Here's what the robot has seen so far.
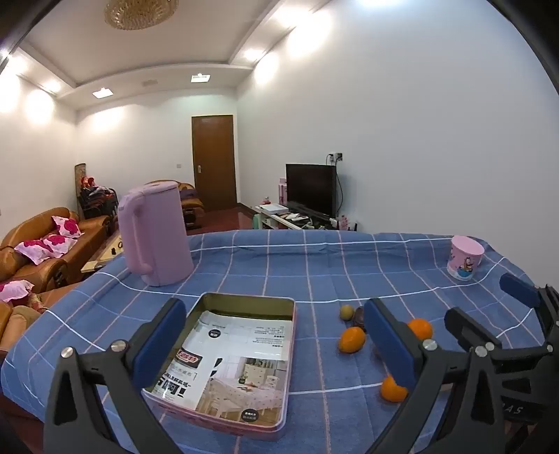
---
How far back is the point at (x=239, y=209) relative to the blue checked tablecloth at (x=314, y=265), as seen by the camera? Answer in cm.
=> 399.7 centimetres
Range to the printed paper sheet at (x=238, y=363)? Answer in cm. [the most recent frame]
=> 24.2 centimetres
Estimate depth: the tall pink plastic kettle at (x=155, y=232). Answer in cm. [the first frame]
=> 39.0 centimetres
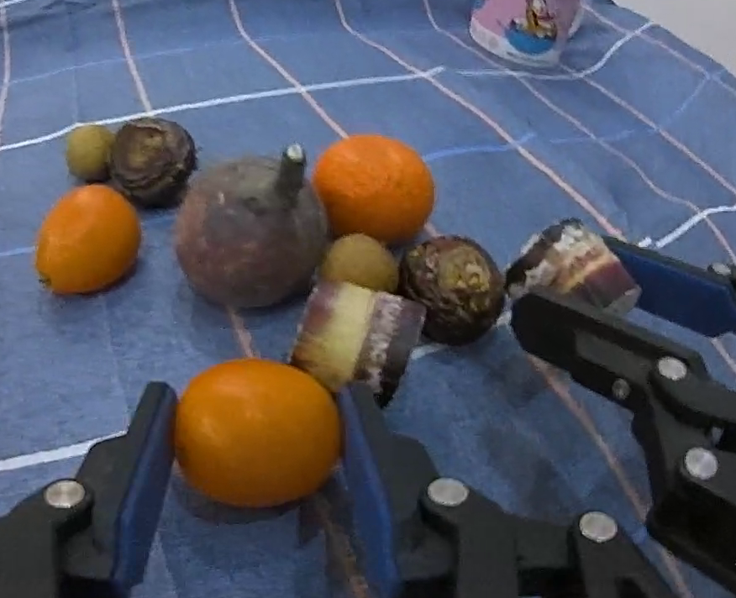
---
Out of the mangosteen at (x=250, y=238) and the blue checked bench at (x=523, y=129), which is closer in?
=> the mangosteen
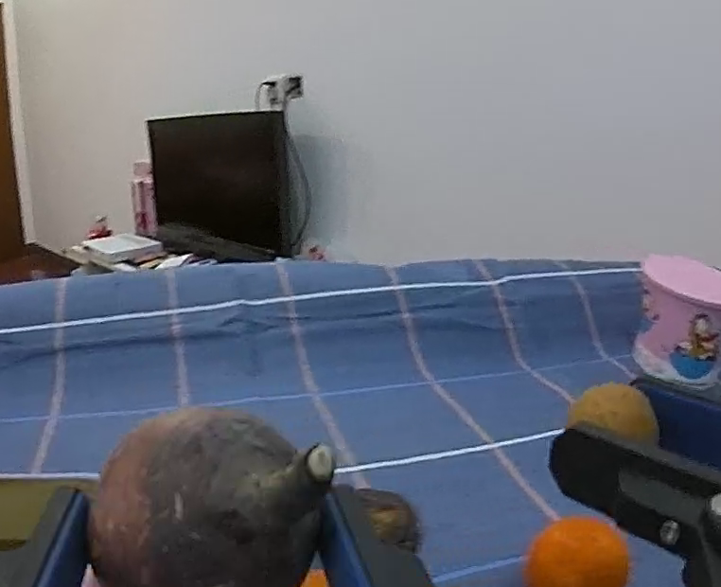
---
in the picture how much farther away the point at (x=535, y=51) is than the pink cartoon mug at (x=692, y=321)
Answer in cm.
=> 76.5 centimetres
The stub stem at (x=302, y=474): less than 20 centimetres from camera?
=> yes
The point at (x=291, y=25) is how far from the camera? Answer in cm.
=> 164.9 centimetres
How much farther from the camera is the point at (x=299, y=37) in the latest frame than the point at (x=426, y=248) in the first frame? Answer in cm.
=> 118.4 centimetres
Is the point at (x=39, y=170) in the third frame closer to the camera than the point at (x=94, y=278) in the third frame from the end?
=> no
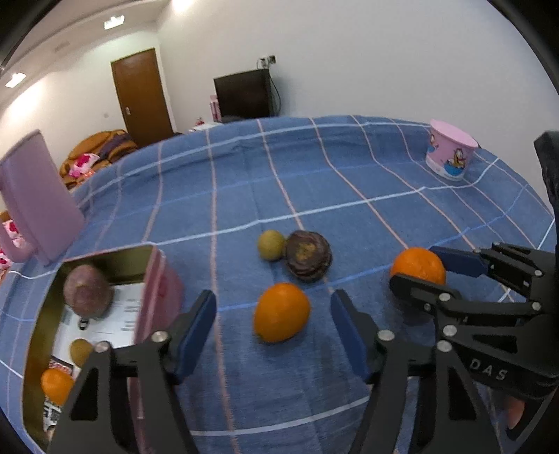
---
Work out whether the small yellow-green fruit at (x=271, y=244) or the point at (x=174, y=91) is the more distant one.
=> the point at (x=174, y=91)
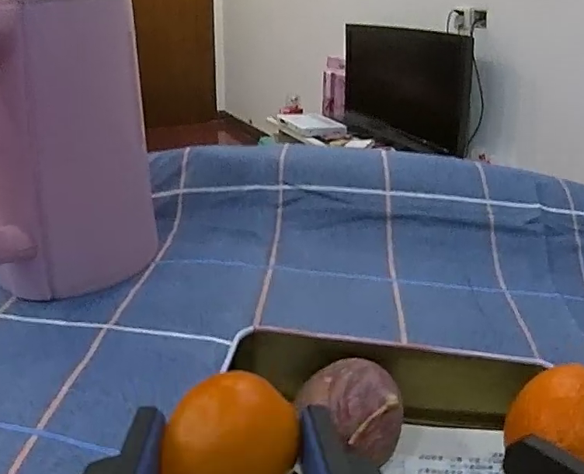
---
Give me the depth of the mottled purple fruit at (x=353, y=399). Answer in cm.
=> 16.5 centimetres
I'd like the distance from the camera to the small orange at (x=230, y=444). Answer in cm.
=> 9.9 centimetres
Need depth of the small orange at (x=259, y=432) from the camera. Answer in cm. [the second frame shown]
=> 10.1 centimetres
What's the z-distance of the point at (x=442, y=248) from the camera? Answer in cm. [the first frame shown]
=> 45.0 centimetres
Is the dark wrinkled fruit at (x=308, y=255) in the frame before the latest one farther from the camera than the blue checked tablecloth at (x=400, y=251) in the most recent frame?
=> no
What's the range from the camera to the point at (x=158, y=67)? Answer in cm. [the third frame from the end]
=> 221.5 centimetres
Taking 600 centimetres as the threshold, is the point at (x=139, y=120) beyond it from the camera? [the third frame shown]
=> no
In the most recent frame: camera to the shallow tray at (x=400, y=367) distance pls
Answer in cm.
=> 20.0 centimetres
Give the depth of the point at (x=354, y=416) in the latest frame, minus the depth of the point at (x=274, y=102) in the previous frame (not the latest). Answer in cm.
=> -121.6 centimetres
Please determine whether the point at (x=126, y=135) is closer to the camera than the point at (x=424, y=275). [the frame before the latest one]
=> no
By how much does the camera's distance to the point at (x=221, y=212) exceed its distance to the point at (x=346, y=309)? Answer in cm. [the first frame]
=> 390.9 centimetres
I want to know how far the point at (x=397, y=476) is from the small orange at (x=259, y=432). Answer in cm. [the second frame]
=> 3.1 centimetres
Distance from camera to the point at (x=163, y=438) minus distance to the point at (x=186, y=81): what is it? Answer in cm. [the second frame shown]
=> -17.7 centimetres
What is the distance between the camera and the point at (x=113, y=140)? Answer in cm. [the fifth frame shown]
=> 30.0 centimetres
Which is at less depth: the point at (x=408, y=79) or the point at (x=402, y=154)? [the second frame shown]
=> the point at (x=402, y=154)
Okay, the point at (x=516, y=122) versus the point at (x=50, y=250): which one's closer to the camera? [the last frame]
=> the point at (x=50, y=250)
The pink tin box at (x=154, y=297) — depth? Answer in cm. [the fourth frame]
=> 12.0 centimetres
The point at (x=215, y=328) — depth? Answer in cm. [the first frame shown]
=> 30.2 centimetres
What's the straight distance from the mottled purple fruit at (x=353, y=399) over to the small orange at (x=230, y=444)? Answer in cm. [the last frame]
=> 7.7 centimetres
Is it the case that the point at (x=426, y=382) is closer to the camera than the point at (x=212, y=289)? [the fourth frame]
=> yes
